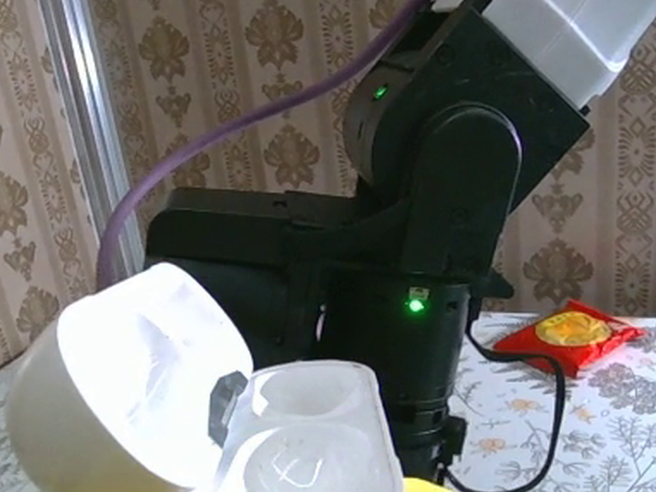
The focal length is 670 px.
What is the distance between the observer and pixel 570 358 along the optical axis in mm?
552

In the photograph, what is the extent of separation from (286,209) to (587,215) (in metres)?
0.501

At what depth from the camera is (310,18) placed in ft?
2.313

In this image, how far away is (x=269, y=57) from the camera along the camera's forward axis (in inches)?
28.93

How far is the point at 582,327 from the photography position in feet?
1.934

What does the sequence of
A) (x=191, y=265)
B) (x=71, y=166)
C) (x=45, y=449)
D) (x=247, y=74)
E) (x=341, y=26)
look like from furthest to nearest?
(x=71, y=166)
(x=247, y=74)
(x=341, y=26)
(x=191, y=265)
(x=45, y=449)

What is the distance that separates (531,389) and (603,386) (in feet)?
0.181

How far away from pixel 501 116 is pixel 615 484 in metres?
0.308

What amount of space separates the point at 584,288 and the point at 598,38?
0.518 meters

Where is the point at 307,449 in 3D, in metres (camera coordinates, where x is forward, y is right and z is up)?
(0.067, -0.002, -0.021)

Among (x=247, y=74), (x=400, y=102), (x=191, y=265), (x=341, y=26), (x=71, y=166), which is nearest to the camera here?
(x=400, y=102)

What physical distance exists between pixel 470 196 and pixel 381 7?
510mm

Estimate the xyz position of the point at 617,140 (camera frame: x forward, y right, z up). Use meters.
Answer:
(0.642, 0.271, 0.099)

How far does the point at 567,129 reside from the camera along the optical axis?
226 millimetres

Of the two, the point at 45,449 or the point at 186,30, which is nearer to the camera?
the point at 45,449

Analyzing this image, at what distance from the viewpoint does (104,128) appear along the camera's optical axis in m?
0.822

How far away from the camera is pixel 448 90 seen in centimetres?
21.8

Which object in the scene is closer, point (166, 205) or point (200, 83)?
point (166, 205)

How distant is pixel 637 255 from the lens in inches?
26.41

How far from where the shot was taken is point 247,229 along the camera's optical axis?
23.9 cm

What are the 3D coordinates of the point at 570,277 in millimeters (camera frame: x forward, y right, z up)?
(701, 250, -33)

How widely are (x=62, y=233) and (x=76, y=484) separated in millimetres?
807

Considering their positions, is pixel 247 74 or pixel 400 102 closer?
pixel 400 102
